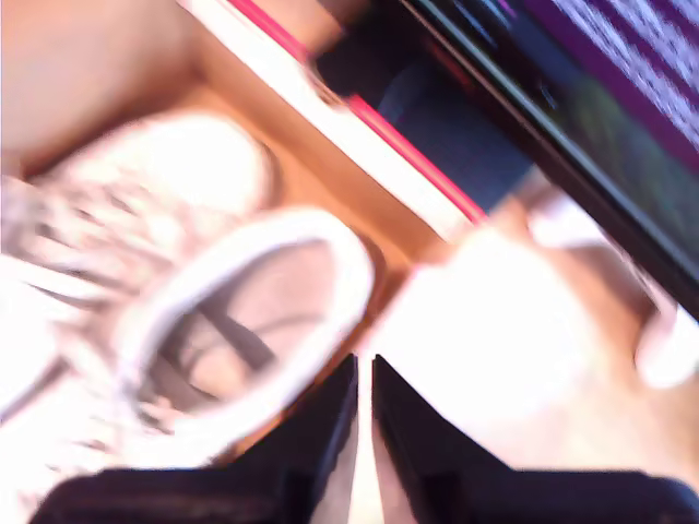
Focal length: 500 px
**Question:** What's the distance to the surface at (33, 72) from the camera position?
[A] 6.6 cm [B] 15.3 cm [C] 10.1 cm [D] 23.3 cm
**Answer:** [D]

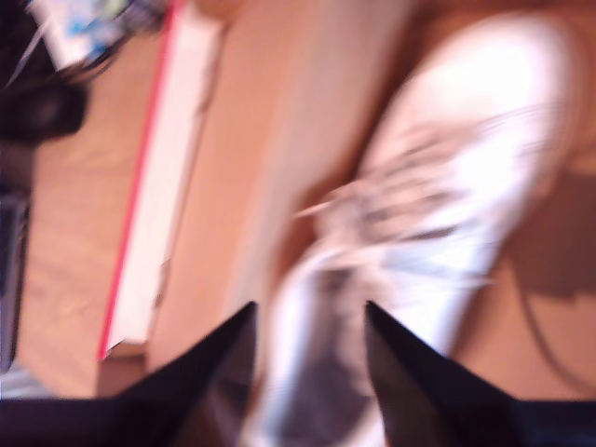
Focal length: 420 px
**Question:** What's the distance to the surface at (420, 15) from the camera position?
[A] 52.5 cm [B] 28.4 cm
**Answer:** [B]

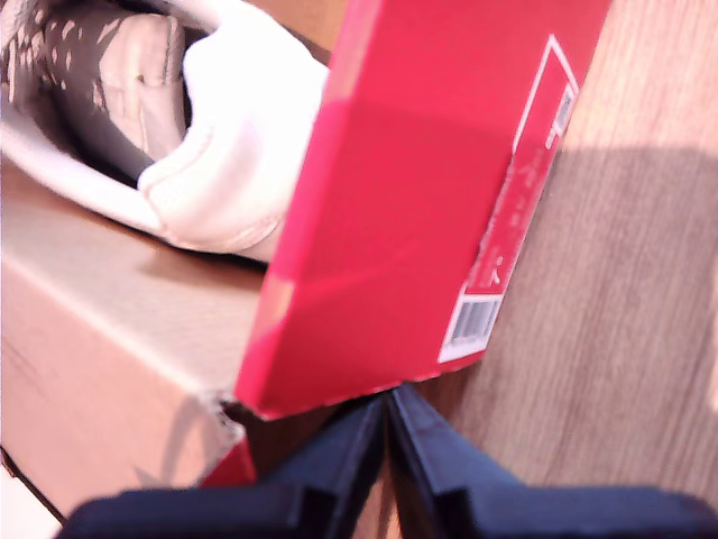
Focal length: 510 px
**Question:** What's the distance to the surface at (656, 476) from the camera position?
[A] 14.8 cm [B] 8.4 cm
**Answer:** [A]

